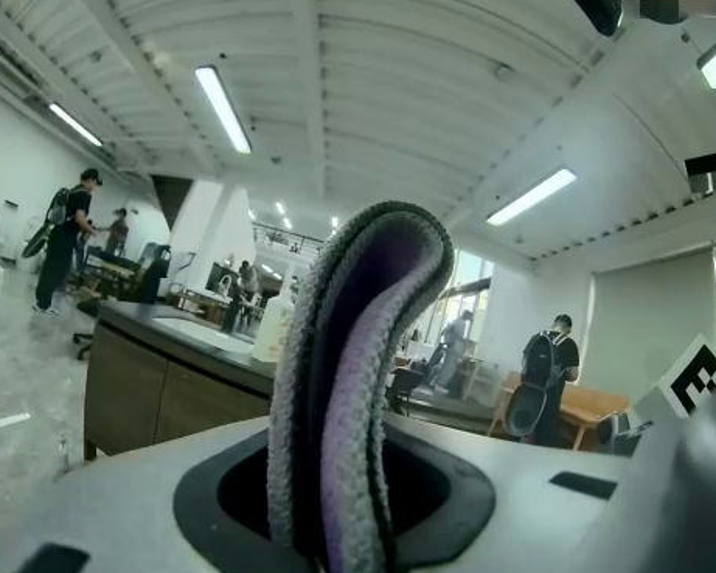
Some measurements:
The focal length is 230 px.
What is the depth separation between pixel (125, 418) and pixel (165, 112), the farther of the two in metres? approximately 1.41 meters
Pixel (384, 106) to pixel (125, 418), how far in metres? approximately 2.82 meters
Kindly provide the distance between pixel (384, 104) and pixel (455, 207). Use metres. approximately 1.80 meters
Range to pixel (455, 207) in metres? approximately 3.20 meters
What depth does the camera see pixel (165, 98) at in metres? approximately 1.83 meters
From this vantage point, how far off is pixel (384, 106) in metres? approximately 1.92 meters
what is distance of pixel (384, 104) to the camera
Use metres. approximately 1.90 meters
